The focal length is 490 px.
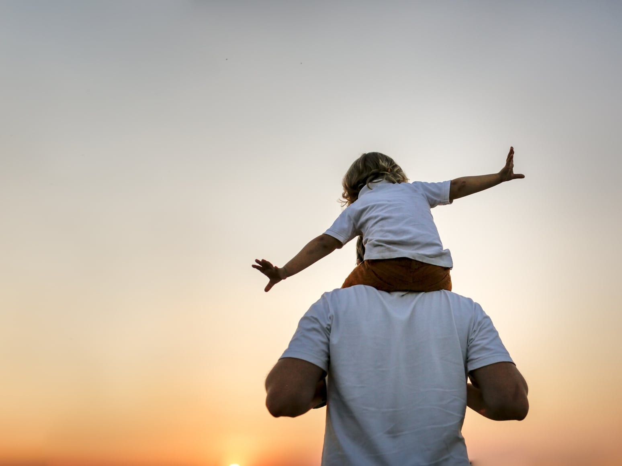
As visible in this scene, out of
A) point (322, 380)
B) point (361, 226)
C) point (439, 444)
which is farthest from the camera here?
point (361, 226)

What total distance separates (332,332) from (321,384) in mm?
213

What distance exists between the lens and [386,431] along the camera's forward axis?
1.59m

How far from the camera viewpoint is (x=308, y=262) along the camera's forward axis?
2.17 meters

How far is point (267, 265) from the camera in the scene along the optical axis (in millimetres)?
2131

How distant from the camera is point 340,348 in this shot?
5.72 feet

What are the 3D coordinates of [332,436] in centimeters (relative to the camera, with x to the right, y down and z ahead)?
(7, 69, 166)

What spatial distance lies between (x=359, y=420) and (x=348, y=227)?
0.88m

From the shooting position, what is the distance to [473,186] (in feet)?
7.48

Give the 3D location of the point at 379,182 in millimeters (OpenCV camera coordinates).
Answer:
(330, -244, 2361)

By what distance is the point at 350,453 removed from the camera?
5.19ft

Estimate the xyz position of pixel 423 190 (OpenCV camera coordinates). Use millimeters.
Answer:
(524, -199, 2289)

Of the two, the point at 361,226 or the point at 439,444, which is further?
the point at 361,226

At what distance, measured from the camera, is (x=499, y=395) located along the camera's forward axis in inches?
65.0

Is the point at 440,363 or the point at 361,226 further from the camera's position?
the point at 361,226

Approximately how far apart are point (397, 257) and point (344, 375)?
20.2 inches

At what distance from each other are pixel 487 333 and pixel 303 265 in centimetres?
81

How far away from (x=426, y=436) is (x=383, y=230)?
0.81 m

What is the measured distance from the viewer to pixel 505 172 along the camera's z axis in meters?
2.31

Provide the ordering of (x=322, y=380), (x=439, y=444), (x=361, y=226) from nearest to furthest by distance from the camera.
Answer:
1. (x=439, y=444)
2. (x=322, y=380)
3. (x=361, y=226)

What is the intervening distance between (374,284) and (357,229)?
36 cm

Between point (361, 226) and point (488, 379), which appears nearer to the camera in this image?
point (488, 379)

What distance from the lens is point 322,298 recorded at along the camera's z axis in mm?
1917
